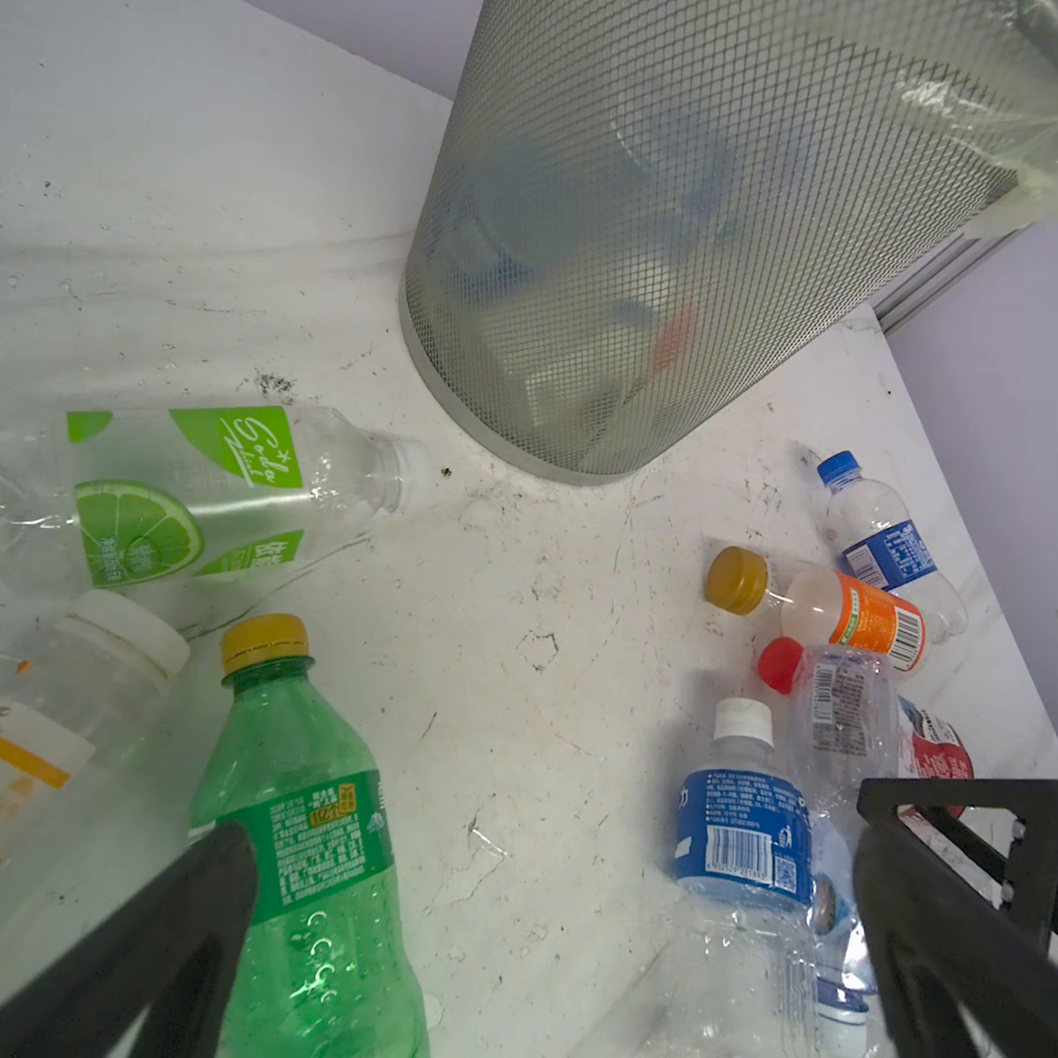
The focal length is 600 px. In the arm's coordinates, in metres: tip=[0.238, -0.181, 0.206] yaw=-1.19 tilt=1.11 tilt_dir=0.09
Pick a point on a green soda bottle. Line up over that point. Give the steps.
Green soda bottle: at (324, 982)
Going straight down, the gripper lands at: (353, 896)
Error right in the picture ~ -0.004 m
Error up in the picture ~ -0.021 m
Picture right, in the arm's axes = (cos(yaw), sin(yaw)) = (cos(-1.19), sin(-1.19)) = (0.372, -0.928)
Picture up, in the arm's axes = (-sin(yaw), cos(yaw)) = (0.928, 0.372)
Move = error right * picture right + error up * picture up = -0.004 * (0.372, -0.928) + (-0.021) * (0.928, 0.372) = (-0.021, -0.004) m
Target = tip + move = (0.238, -0.181) + (-0.021, -0.004) = (0.217, -0.185) m
Distance to move = sqrt((-0.021)**2 + (-0.004)**2) = 0.021 m
Lined up before the move (within 0.02 m)? 0.021 >= 0.02, so no
